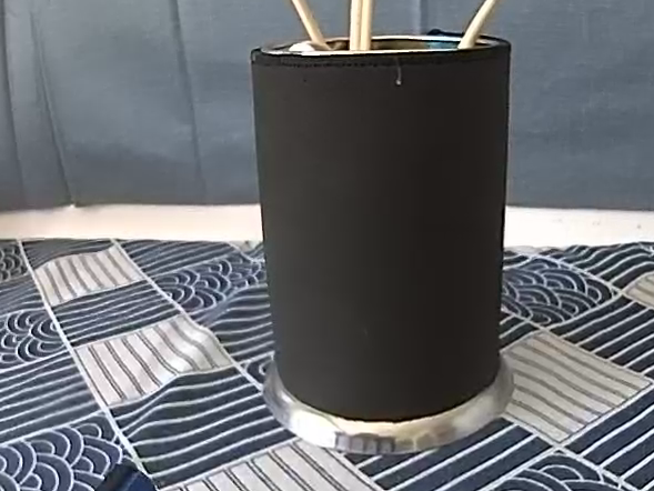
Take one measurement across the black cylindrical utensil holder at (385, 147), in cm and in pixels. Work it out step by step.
Actual size ≈ 9.7 cm
Opposite edges: (264, 244), (502, 244)
Apparent size = 502 - 264 = 238 px
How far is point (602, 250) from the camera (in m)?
0.464
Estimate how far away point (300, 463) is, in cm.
27.2
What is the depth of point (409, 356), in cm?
27.2
